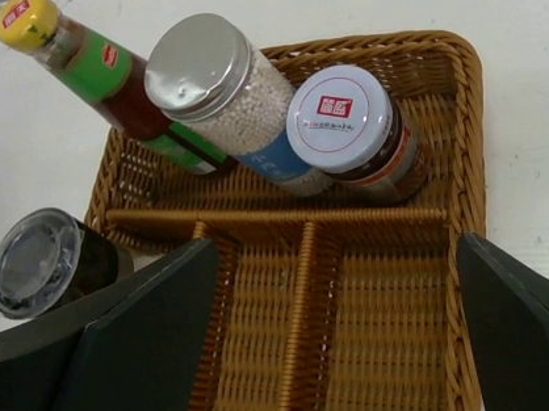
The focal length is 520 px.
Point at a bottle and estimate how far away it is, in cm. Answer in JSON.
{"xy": [95, 67], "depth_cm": 30.0}
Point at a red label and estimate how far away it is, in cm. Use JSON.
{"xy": [334, 107], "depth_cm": 28.9}
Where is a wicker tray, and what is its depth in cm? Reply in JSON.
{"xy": [338, 376], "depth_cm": 32.8}
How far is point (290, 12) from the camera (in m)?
0.479
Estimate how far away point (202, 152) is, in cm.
38.8
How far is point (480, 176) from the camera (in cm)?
29.0
